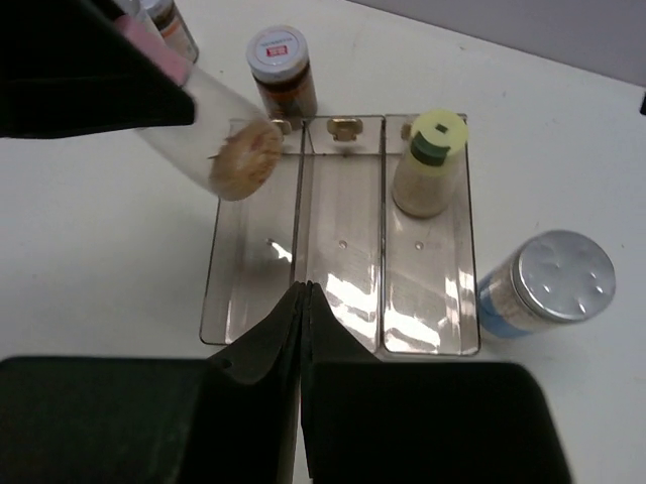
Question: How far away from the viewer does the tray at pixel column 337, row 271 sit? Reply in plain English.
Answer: I'd say 41.1 cm.

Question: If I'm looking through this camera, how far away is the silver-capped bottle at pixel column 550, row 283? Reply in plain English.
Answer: About 24.0 cm.

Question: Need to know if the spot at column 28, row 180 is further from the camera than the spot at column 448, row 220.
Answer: yep

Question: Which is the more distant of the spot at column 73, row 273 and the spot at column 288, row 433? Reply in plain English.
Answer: The spot at column 73, row 273 is more distant.

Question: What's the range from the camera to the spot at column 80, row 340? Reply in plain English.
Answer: 41.6 cm or so.

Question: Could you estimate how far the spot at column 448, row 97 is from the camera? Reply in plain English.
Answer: The depth is 46.5 cm.

